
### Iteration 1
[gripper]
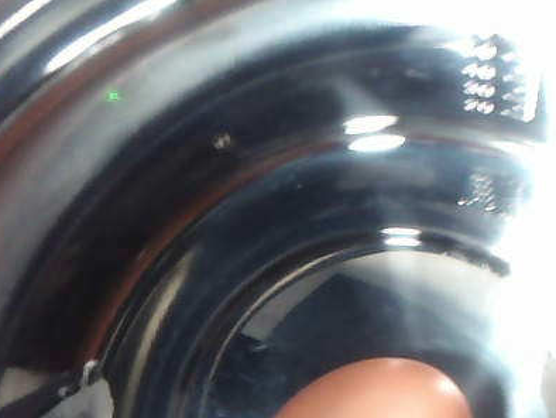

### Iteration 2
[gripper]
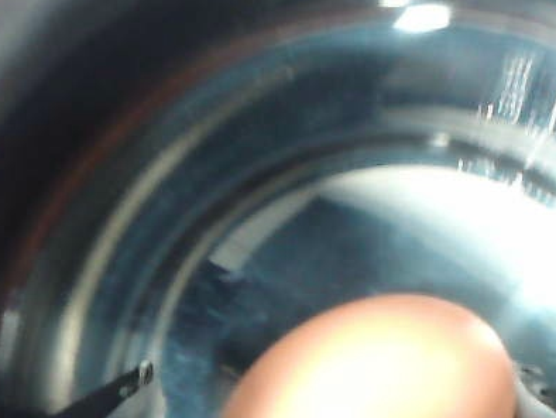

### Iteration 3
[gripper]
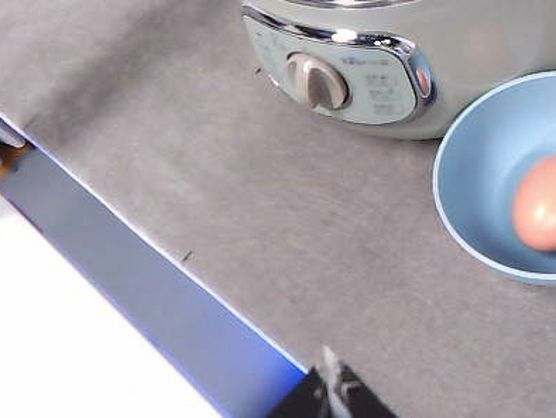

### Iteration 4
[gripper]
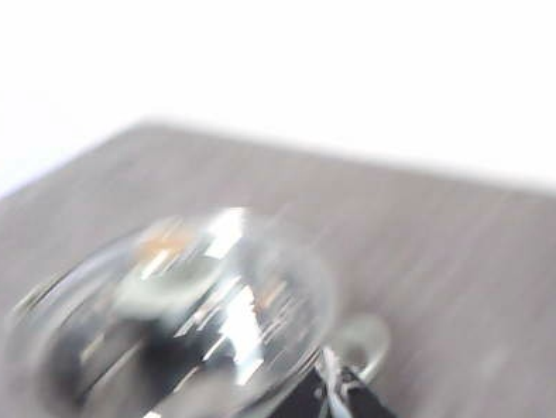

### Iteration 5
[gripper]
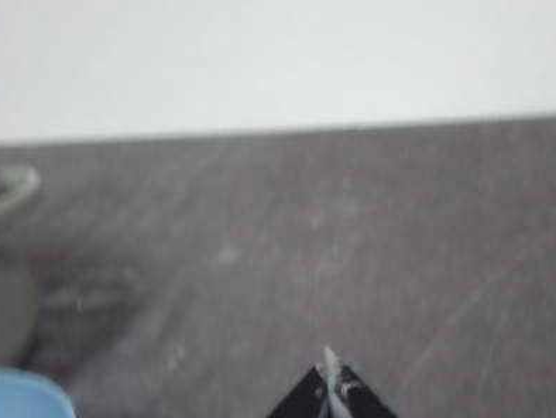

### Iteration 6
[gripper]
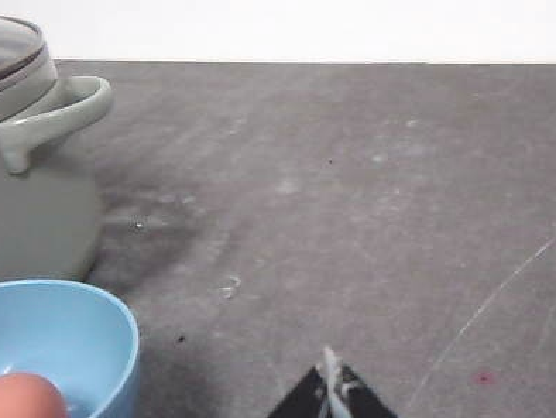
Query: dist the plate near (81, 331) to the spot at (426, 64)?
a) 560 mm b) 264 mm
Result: a
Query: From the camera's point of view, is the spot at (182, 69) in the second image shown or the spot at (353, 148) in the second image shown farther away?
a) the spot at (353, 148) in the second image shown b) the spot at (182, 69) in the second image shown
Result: a
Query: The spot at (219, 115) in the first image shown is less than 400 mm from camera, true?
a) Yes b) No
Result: a
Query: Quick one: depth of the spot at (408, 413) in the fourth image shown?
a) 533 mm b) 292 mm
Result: a
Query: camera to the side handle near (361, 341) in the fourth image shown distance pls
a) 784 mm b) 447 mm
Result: b
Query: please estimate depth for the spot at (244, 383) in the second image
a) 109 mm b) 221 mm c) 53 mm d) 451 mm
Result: a
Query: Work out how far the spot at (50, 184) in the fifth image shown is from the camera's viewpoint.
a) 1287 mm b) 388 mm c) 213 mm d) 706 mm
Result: d
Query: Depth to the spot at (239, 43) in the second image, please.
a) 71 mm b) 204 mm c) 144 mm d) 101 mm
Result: c
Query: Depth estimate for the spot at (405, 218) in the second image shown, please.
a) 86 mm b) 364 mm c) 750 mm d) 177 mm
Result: d
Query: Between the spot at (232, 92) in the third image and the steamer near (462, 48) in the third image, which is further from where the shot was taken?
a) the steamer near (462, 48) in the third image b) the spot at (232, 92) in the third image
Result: b
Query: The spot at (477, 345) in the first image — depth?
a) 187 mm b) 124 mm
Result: a
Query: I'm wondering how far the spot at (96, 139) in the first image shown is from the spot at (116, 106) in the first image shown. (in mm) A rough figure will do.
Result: 10 mm
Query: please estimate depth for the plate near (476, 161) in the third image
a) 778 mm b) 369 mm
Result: b
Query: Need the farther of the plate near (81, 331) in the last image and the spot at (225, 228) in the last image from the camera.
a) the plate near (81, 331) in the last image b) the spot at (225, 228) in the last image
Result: b
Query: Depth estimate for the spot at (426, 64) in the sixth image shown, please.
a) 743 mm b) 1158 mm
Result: a
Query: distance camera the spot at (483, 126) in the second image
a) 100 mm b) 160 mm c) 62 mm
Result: b
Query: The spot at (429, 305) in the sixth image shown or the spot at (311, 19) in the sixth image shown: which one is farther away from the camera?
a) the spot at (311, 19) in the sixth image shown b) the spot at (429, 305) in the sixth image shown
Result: a
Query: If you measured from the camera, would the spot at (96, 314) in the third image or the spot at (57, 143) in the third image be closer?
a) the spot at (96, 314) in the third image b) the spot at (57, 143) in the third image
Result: a
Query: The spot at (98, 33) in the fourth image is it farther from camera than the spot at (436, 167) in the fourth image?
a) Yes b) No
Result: a
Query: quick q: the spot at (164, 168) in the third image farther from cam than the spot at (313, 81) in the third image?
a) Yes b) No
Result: a
